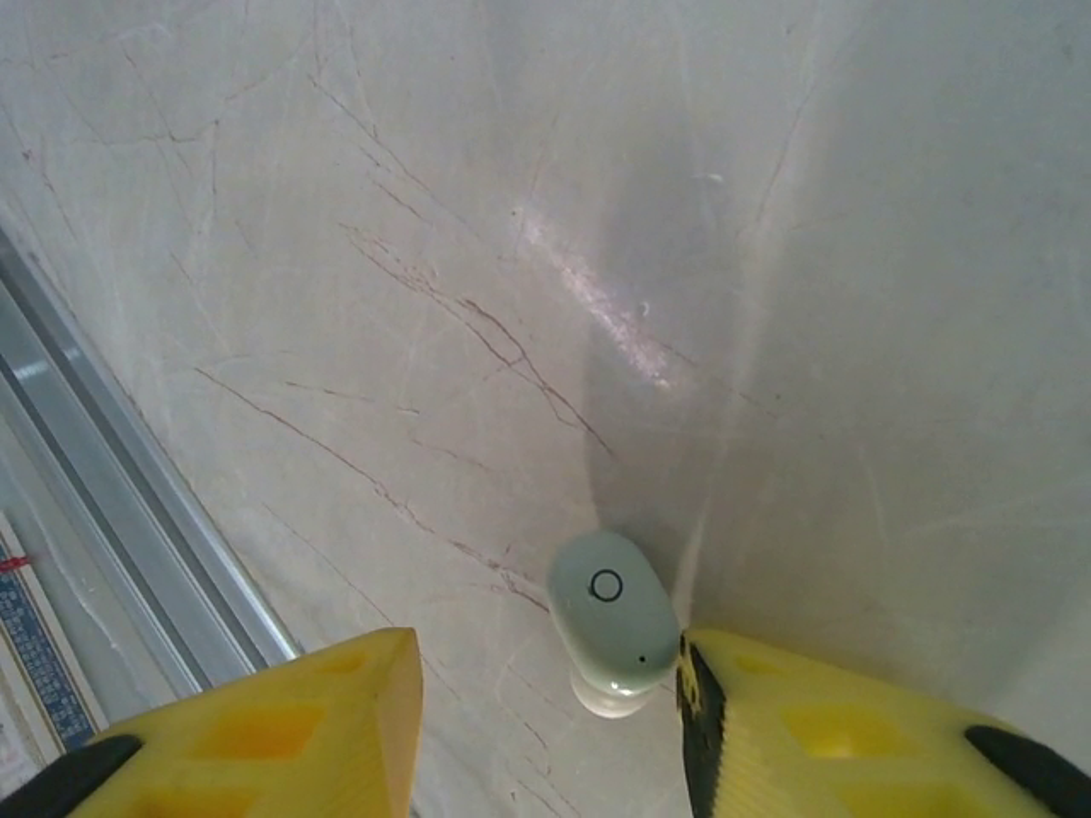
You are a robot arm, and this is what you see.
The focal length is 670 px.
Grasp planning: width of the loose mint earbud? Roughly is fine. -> ~16 mm
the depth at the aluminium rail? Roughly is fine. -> ~176 mm
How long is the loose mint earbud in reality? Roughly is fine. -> ~26 mm
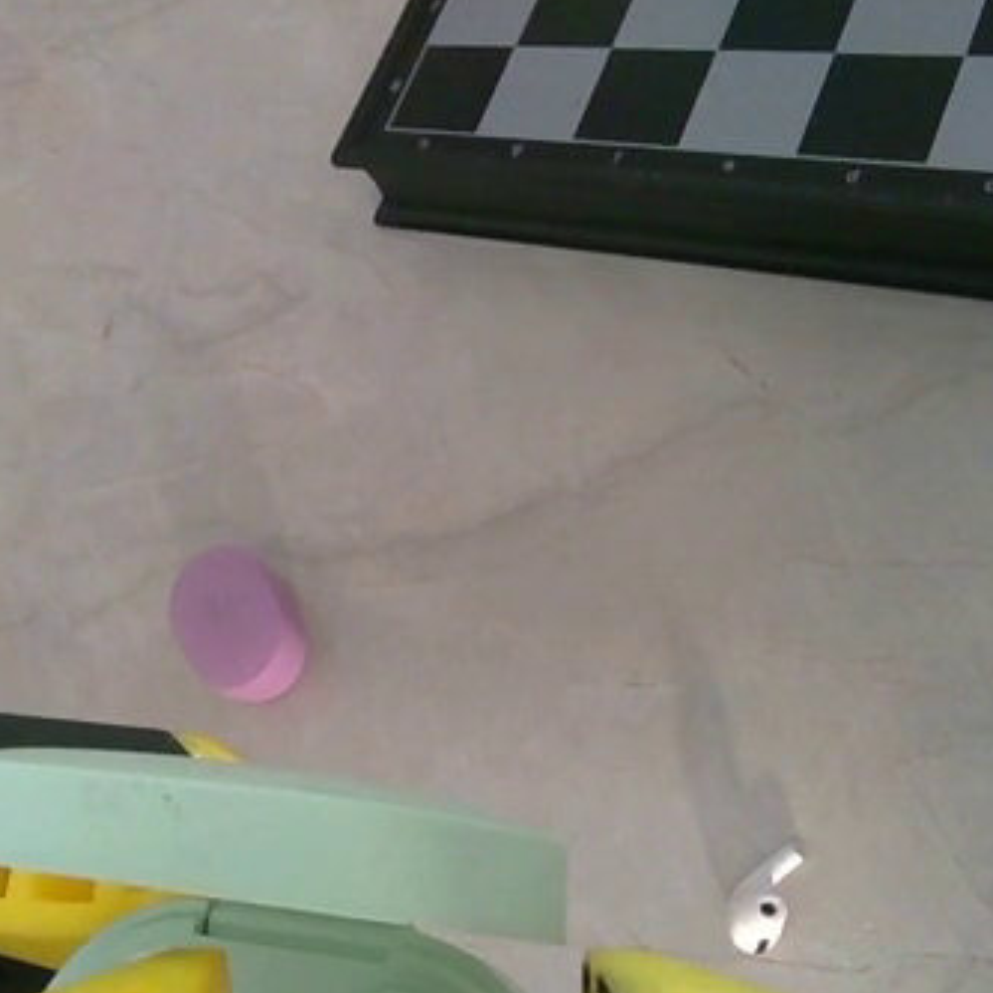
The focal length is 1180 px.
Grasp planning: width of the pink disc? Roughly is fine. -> ~45 mm
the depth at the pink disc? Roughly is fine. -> ~416 mm
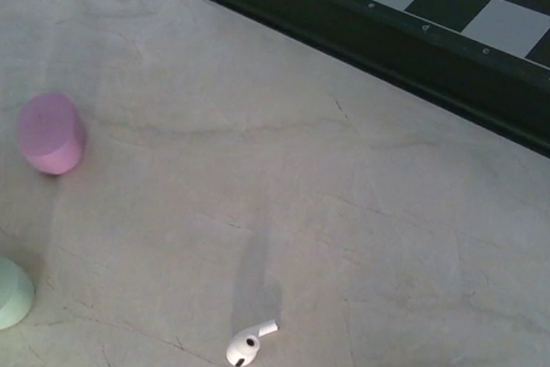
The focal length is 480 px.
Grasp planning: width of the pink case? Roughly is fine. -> ~43 mm
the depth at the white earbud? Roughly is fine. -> ~235 mm
